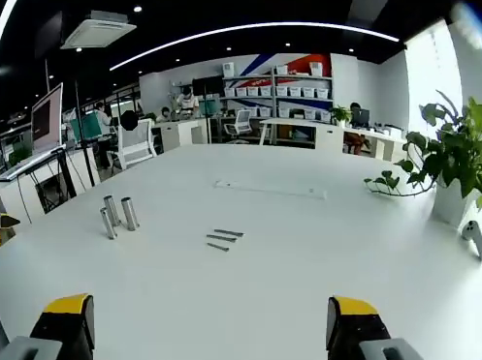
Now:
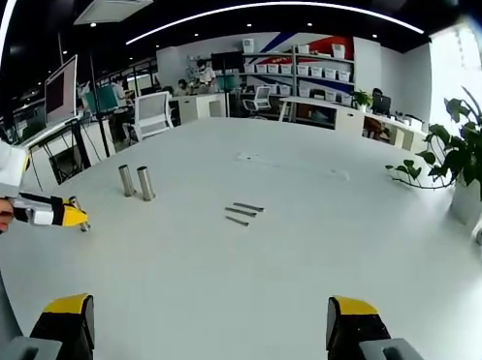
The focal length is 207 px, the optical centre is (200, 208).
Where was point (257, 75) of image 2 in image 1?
[237, 99]
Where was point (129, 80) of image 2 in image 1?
[112, 107]
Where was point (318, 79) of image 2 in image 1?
[297, 99]
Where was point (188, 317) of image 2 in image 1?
[174, 340]
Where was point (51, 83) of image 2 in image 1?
[38, 110]
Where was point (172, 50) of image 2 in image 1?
[154, 76]
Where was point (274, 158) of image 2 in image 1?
[254, 182]
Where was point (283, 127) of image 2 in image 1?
[263, 150]
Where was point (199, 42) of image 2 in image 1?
[180, 67]
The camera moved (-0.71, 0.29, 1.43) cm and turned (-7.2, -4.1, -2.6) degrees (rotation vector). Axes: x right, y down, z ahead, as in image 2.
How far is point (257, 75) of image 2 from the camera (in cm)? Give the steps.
Match in image 1: (237, 99)
Lens distortion: too large to triangulate
Depth ≈ 427.6 cm
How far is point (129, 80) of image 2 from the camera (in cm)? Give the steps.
Match in image 1: (112, 107)
Lens distortion: too large to triangulate
Depth ≈ 503.1 cm
